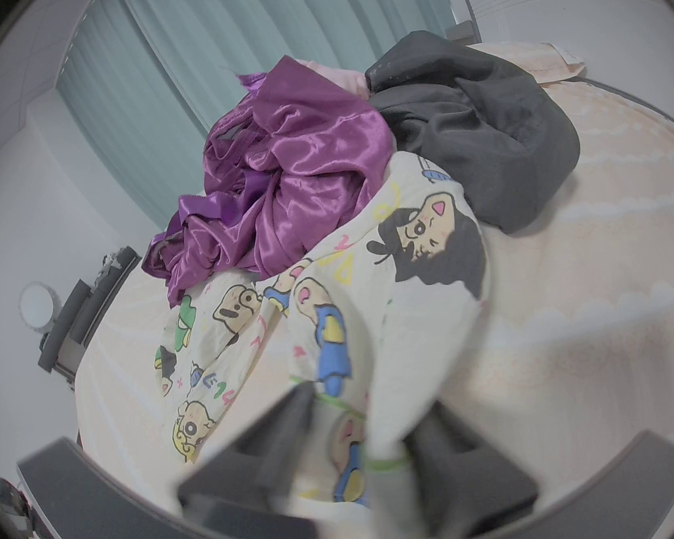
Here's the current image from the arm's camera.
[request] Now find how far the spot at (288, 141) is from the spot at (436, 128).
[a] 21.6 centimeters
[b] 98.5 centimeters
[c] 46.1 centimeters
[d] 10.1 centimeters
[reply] [d]
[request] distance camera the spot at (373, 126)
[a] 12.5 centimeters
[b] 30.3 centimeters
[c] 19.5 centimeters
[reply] [a]
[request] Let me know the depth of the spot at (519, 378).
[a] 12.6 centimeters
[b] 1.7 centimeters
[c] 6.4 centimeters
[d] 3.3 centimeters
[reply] [c]
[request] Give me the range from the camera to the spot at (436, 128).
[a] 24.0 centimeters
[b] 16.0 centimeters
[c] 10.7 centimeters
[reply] [c]
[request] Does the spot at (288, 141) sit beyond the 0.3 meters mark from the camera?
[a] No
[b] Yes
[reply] [a]
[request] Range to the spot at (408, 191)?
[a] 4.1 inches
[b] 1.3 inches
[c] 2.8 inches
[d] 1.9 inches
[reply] [a]
